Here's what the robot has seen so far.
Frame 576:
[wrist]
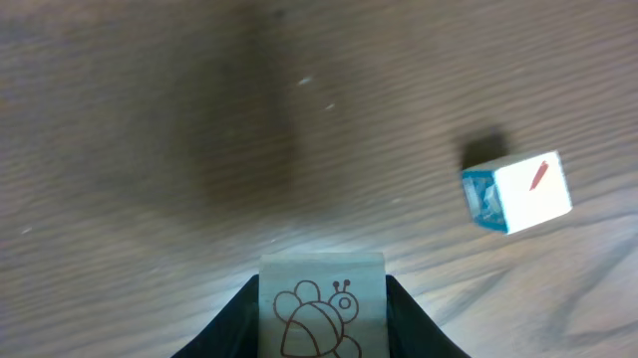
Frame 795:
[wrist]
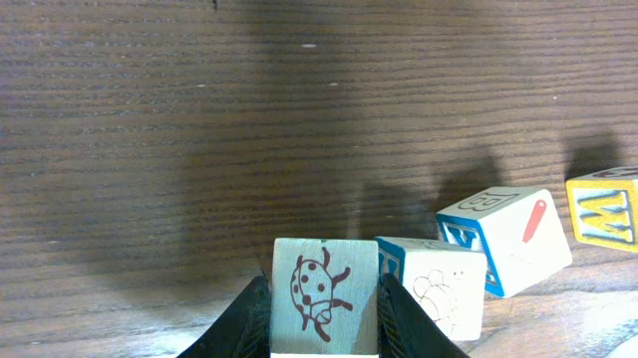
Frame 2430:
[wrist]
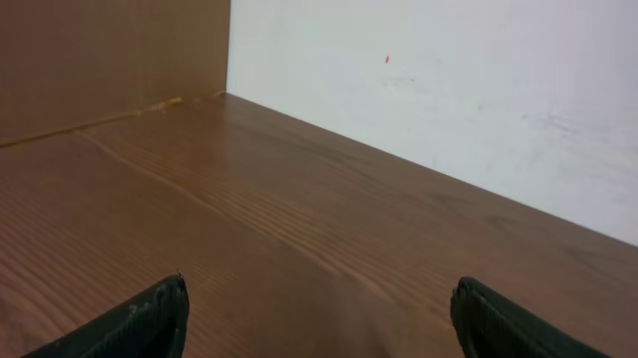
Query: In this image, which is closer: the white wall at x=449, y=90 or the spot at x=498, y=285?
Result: spot at x=498, y=285
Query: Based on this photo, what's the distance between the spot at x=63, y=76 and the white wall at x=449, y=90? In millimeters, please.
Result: 586
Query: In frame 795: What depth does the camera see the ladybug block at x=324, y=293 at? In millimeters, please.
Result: 87
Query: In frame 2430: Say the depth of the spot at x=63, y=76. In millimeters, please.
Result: 453
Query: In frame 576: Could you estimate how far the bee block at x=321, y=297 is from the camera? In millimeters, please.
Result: 77
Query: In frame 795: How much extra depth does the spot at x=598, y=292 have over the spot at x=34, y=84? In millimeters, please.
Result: 46
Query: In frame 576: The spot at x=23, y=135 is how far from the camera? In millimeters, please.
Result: 145
